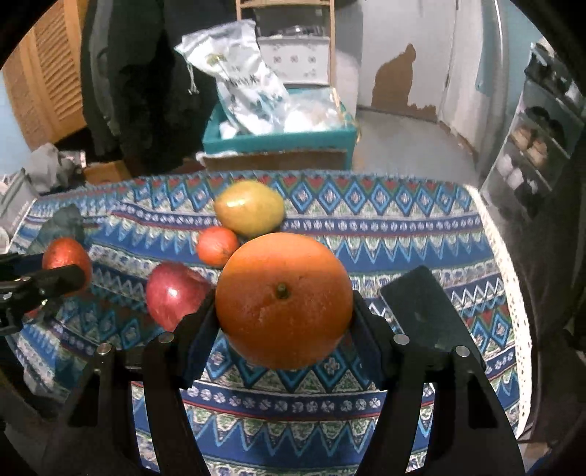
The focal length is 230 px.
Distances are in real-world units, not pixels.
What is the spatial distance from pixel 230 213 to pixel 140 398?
0.739 ft

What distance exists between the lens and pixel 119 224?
0.266 meters

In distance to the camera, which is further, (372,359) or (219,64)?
(219,64)

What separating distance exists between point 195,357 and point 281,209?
200 millimetres

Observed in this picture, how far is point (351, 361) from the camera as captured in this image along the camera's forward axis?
188 millimetres

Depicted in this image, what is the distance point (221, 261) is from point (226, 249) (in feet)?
0.047

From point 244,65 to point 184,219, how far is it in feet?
1.517

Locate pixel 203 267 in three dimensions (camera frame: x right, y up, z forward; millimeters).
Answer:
(-96, -36, 257)

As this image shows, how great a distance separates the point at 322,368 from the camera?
0.611 feet

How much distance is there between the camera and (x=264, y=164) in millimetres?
507

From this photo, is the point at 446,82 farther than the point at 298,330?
Yes

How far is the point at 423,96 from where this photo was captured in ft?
3.896

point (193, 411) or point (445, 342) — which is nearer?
point (193, 411)

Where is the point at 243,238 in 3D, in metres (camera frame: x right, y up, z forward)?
(-0.045, -0.001, 0.252)

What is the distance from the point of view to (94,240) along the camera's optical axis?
24.7 cm

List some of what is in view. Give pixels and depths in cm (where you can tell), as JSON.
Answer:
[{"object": "yellow-green fruit", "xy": [248, 206], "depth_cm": 23.1}, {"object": "bench", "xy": [403, 227], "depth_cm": 27.1}, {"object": "dark orange", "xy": [66, 259]}, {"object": "tangerine", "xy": [216, 245], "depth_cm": 22.8}, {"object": "red apple", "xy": [176, 294]}]

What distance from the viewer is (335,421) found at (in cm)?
14.7

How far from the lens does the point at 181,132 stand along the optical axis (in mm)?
615
